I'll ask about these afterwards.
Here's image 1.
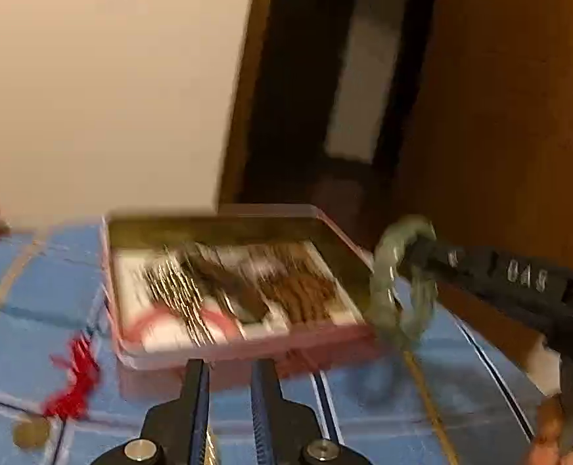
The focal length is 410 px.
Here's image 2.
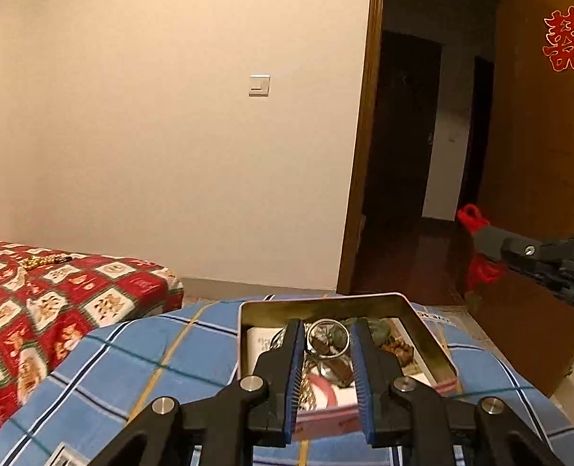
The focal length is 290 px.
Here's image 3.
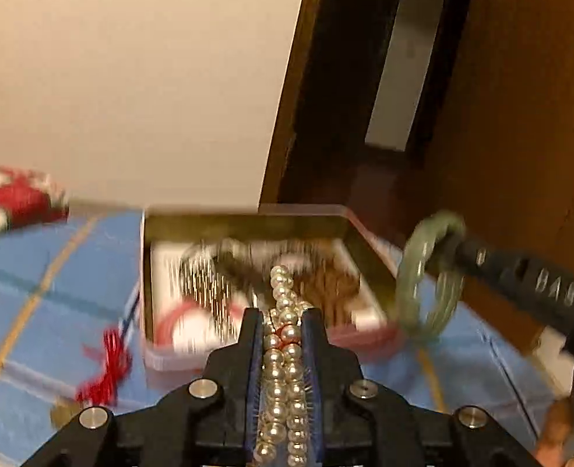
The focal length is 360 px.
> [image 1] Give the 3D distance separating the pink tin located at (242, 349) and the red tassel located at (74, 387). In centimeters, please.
Approximately 10.2 cm.
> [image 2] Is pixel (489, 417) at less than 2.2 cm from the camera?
No.
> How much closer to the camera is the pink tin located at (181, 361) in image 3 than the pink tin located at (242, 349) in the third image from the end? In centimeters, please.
3.3 cm.
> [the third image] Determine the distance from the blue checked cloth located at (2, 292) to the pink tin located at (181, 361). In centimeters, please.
Approximately 16.7 cm.
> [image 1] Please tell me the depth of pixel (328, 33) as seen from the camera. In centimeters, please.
Approximately 274.2 cm.
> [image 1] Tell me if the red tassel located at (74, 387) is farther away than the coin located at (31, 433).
Yes.
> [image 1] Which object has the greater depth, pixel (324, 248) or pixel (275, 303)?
Pixel (324, 248).
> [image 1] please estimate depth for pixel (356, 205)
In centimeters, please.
Approximately 262.4 cm.
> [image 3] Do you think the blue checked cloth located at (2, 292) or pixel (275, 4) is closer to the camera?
The blue checked cloth located at (2, 292).
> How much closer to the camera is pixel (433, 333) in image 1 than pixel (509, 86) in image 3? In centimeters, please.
75.2 cm.
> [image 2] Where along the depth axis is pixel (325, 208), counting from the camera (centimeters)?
Approximately 131.3 cm.
